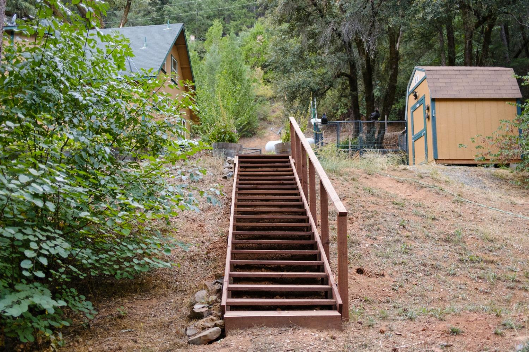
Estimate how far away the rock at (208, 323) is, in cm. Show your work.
Endpoints: (195, 327), (218, 319)
Physical size ≈ 22.4 cm
Size in pixels = √((218 − 195)² + (327 − 319)²) = 24 px
Focal length ≈ 430 px
Distance from the camera = focal length × physical size ÷ size in pixels = 430 × 22.4 ÷ 24 = 401.3 cm
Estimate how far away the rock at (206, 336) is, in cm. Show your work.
Endpoints: (189, 343), (221, 329)
Physical size ≈ 30.5 cm
Size in pixels = √((221 − 189)² + (343 − 329)²) = 35 px
Distance from the camera = focal length × physical size ÷ size in pixels = 430 × 30.5 ÷ 35 = 374.7 cm
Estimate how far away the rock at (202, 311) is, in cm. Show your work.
Endpoints: (190, 312), (212, 312)
Physical size ≈ 21.6 cm
Size in pixels = 212 − 190 = 22 px
Distance from the camera = focal length × physical size ÷ size in pixels = 430 × 21.6 ÷ 22 = 422.2 cm
